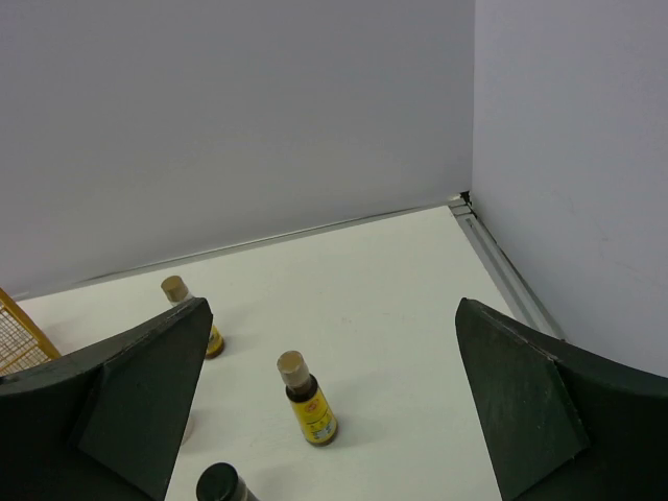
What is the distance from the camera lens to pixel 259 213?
2.710 ft

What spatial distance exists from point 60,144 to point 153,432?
0.756m

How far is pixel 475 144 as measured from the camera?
2.502ft

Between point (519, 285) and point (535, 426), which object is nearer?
point (535, 426)

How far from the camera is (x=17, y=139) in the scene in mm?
680

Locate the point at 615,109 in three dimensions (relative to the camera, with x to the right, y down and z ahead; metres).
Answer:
(0.283, -0.139, 0.402)

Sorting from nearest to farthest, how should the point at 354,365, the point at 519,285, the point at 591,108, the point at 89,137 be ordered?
the point at 591,108 → the point at 354,365 → the point at 519,285 → the point at 89,137

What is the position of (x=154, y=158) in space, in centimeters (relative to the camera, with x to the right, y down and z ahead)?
(-31.2, -16.2, 72.9)

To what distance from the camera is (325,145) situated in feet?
2.456

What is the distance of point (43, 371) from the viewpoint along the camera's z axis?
3.20 inches

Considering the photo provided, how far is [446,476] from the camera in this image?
44.3 centimetres

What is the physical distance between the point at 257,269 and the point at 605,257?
54.9 cm

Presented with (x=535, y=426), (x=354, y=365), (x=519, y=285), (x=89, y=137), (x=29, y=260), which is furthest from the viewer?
(x=29, y=260)

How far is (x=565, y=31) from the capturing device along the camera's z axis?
17.62 inches

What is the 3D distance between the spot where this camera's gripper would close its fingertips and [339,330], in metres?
0.489

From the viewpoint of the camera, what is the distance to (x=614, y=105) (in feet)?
1.323

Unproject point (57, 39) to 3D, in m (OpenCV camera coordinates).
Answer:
(-0.398, -0.307, 0.594)

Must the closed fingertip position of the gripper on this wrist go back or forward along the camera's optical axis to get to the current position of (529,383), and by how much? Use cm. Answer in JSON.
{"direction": "back", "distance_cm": 5.8}

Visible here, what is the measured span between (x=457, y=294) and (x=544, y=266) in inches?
5.22

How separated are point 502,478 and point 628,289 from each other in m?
0.435

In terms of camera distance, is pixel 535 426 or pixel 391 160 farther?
pixel 391 160

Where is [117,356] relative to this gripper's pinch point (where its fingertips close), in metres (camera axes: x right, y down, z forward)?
(-0.047, 0.003, -0.059)

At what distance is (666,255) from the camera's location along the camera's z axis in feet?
1.247

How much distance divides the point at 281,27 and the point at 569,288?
0.561 m

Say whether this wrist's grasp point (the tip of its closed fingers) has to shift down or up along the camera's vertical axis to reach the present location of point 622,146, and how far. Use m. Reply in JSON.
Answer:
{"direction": "up", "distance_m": 0.123}

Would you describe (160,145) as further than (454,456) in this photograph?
Yes

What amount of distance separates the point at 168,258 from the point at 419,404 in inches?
23.92
